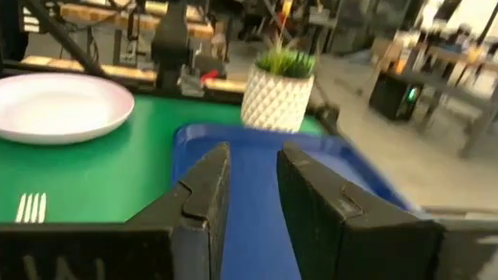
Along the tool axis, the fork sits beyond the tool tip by seven inches.
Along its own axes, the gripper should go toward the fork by nine inches to the left and seven inches down.
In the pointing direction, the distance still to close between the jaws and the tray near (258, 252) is six inches.
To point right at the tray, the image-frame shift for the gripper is down.
